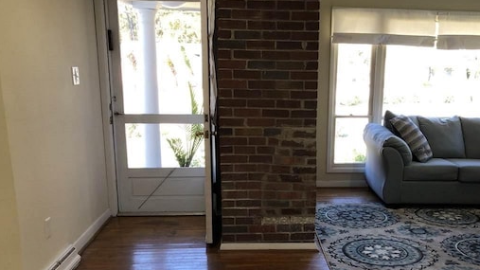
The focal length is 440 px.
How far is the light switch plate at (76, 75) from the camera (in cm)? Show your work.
Opposite edges: (75, 66), (76, 85)
Actual span ≈ 14.0 cm
Apparent span = √((76 − 75)² + (85 − 66)²) = 19 px
Distance = focal length × actual span ÷ apparent span = 440 × 14.0 ÷ 19 = 324.2 cm
